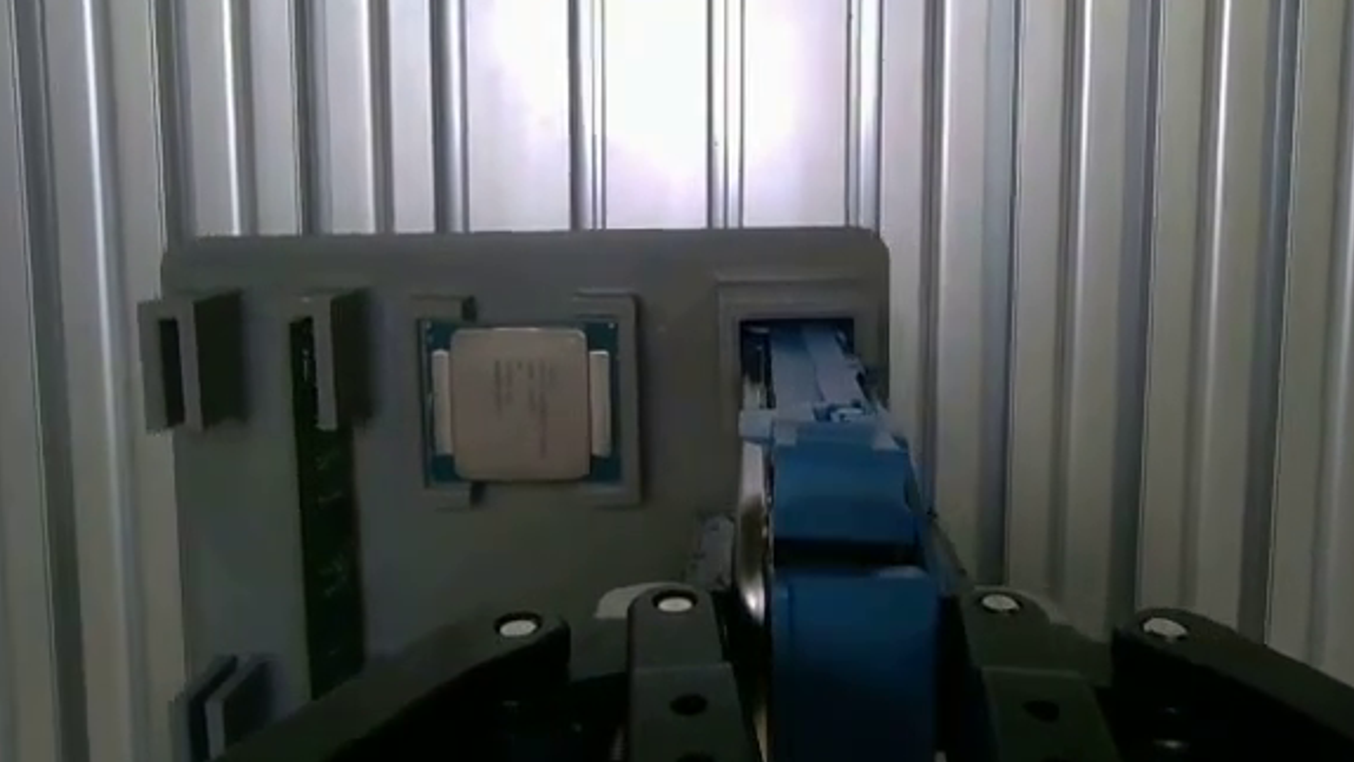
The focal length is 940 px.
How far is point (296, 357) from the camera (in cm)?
24.1
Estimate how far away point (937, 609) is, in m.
0.118
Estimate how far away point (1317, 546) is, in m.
0.276
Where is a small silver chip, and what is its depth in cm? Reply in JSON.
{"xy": [520, 395], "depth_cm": 24.8}
